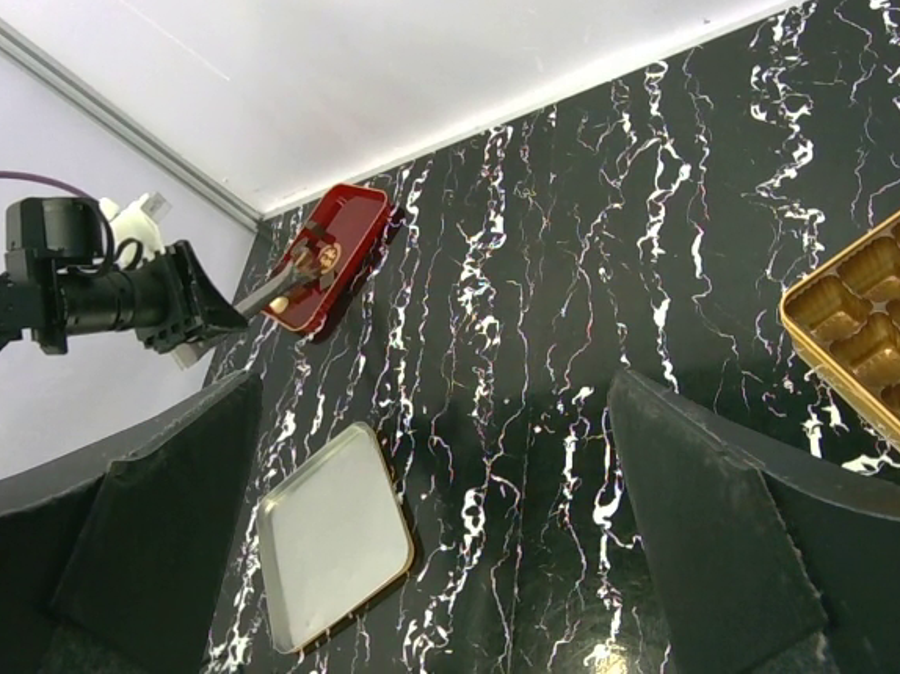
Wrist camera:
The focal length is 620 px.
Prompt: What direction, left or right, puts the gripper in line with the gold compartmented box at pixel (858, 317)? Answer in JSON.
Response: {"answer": "right"}

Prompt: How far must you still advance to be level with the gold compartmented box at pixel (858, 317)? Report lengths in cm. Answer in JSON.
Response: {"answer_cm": 19.1}

